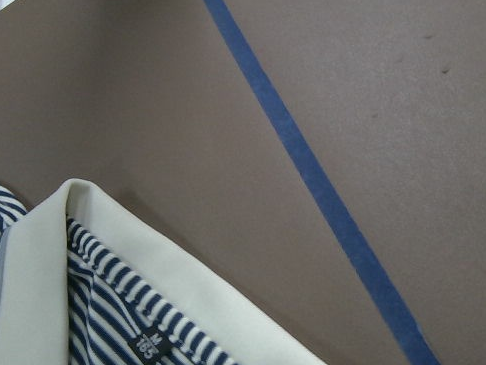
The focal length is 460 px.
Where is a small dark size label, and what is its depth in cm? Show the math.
Location: (151, 344)
Edge pixels: (138, 356), (164, 335)
Size in pixels = sqrt((164 - 138)^2 + (356 - 335)^2) = 33 px
Real size ≈ 1.3 cm
Distance = focal length * real size / size in pixels = 460 * 1.3 / 33 = 18.1 cm
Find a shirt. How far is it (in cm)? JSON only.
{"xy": [93, 334], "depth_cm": 19.5}
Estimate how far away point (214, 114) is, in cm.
23.5
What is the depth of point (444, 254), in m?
0.179
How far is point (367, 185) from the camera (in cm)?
19.8
